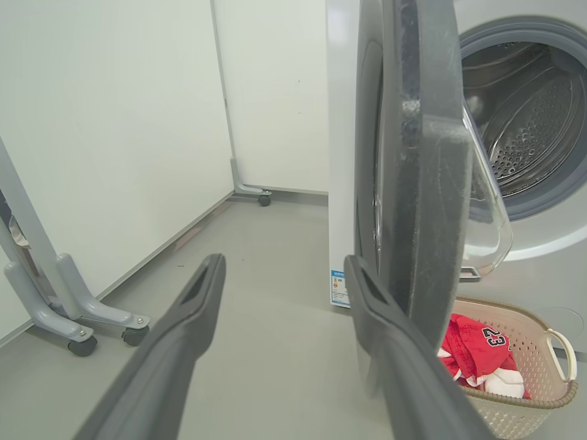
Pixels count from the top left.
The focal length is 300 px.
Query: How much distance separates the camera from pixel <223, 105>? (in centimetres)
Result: Around 134.8 cm
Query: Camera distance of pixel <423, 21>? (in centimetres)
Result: Around 14.9 cm
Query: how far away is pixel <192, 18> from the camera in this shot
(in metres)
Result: Around 1.111 m
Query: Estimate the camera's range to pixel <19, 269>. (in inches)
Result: Around 28.8 in
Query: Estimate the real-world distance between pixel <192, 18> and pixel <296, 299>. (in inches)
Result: Around 42.2 in
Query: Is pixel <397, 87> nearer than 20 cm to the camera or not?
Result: Yes
